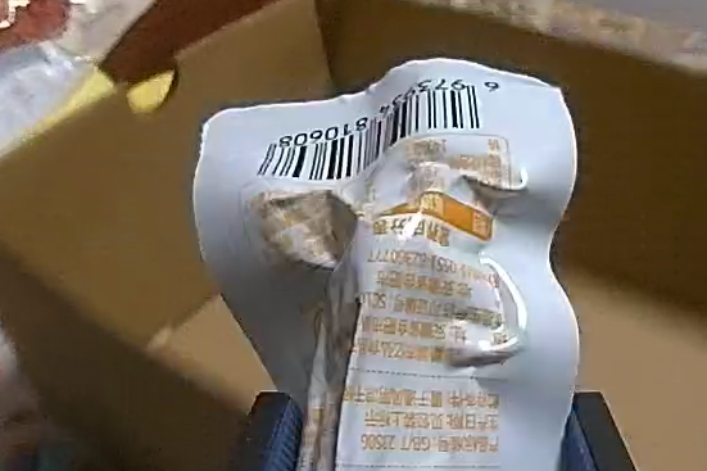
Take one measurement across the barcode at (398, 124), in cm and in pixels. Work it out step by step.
Actual span ≈ 3.9 cm
Endpoints: (266, 175), (477, 95)
Span in pixels = √((477 - 266)² + (175 - 95)²) = 226 px
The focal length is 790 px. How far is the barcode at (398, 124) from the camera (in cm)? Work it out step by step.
Distance = focal length · actual span / span in pixels = 790 · 3.9 / 226 = 13.6 cm
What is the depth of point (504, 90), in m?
0.141
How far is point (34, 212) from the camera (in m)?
0.294
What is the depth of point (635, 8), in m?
2.081
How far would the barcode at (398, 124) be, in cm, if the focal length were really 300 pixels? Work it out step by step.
Distance = focal length · actual span / span in pixels = 300 · 3.9 / 226 = 5.2 cm
